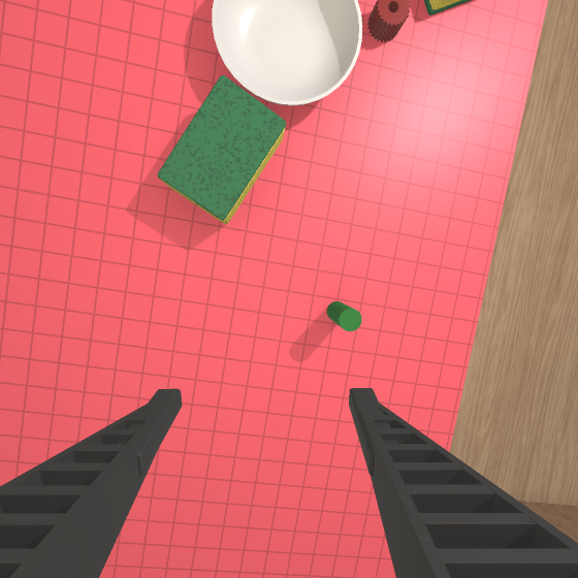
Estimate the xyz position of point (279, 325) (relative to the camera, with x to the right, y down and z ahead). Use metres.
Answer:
(-0.010, 0.037, 0.324)

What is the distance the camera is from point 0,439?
0.305 metres

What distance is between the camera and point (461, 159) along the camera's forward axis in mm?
329

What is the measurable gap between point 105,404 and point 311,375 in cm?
20.6

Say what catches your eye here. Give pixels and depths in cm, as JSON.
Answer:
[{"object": "bowl", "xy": [288, 45], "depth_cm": 29.7}, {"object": "sponge", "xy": [223, 150], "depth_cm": 26.6}, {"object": "cylinder", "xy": [344, 316], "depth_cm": 28.1}, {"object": "gear", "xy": [387, 19], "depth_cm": 28.6}]

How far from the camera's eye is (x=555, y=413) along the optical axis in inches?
42.11

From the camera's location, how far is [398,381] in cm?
34.4

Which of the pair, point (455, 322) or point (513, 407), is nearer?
point (455, 322)

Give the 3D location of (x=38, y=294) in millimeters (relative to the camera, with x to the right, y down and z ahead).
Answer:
(-234, 5, 297)

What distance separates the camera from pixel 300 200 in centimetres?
31.5

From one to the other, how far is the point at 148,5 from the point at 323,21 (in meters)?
0.159

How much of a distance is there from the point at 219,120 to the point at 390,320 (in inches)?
9.86

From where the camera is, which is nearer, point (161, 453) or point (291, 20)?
point (291, 20)

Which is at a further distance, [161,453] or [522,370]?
[522,370]

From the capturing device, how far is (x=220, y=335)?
0.319m

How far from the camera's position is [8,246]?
291 millimetres

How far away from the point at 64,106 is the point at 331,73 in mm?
244

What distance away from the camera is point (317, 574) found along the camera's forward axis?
355mm
